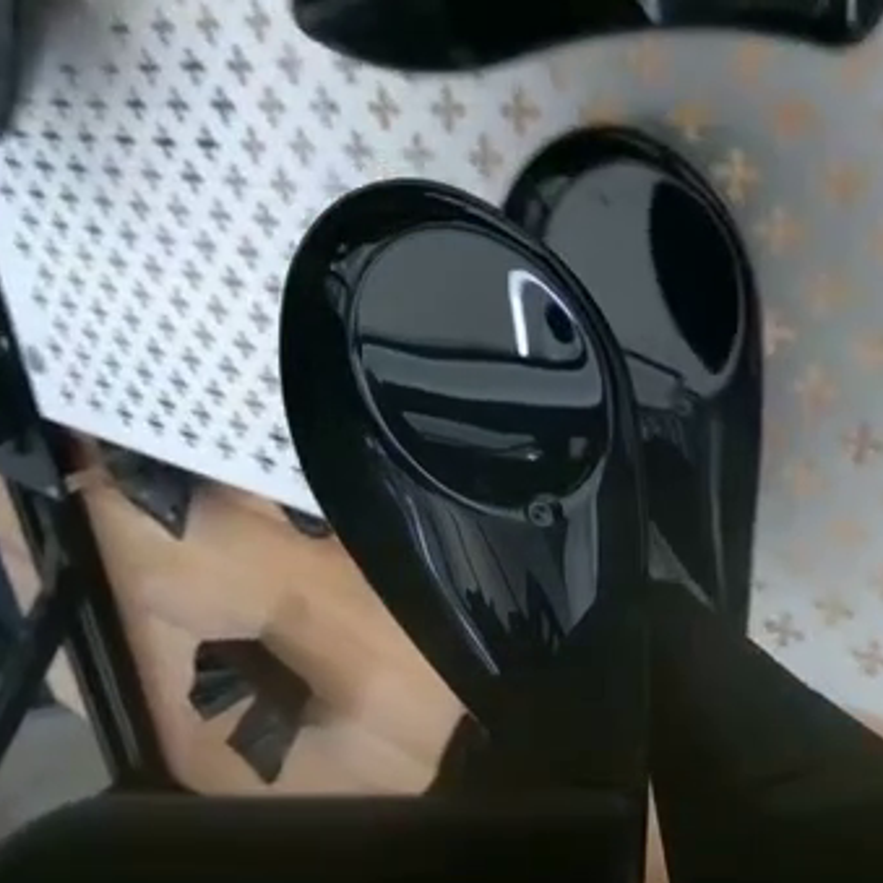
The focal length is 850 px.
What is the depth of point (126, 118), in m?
0.202
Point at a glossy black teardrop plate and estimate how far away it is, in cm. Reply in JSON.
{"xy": [618, 207], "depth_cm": 13.8}
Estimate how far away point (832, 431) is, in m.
0.136
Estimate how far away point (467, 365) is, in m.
0.130
